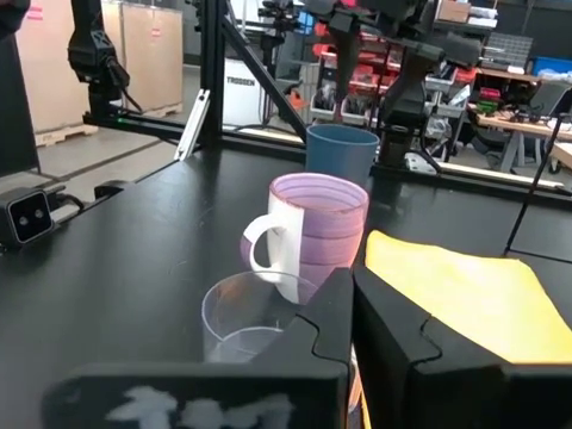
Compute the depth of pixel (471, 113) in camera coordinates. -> About 233 centimetres
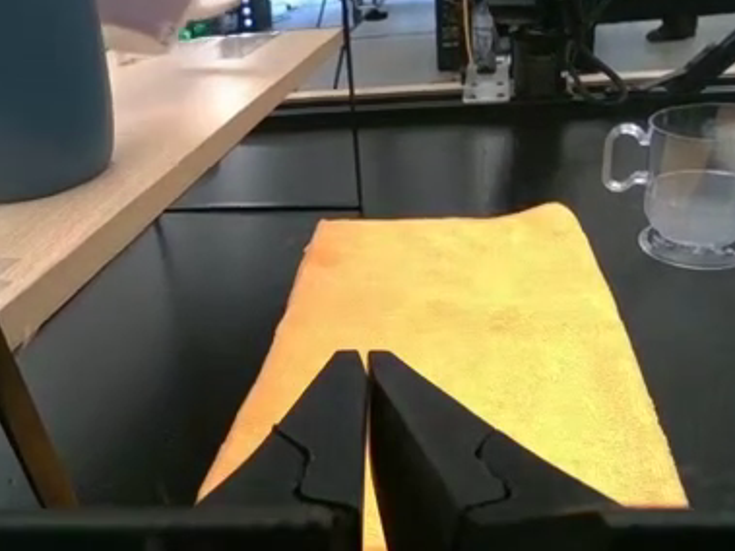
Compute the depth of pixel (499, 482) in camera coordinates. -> About 6 centimetres
